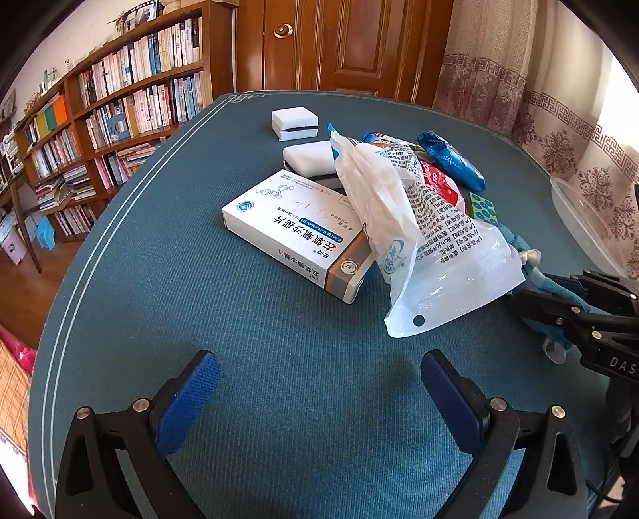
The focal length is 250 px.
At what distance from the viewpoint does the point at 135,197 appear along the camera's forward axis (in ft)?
0.621

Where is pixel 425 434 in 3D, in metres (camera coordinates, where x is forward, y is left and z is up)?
(0.097, -0.052, -0.077)

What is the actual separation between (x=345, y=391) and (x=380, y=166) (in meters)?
0.116

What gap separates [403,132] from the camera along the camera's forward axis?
0.310 meters

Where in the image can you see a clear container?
(583, 224)

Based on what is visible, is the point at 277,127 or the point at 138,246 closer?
the point at 138,246

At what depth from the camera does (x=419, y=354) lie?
0.122 meters

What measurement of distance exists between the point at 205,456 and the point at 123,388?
0.203ft

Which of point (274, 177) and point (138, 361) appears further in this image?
point (274, 177)

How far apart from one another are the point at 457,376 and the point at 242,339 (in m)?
0.102

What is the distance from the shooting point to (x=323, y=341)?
124 mm

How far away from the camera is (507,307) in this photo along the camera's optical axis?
0.143m

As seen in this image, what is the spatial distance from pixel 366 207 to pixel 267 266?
6.9 centimetres

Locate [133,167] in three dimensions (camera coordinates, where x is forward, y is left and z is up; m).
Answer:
(0.843, 0.913, 0.551)

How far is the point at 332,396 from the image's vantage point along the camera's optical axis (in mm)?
108

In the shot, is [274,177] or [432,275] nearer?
[432,275]

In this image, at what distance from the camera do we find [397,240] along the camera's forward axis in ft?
0.315

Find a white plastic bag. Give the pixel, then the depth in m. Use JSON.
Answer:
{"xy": [403, 224], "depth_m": 0.098}

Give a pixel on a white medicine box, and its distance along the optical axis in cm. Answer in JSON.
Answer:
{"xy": [292, 232], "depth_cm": 13.9}

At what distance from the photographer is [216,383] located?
0.105 metres
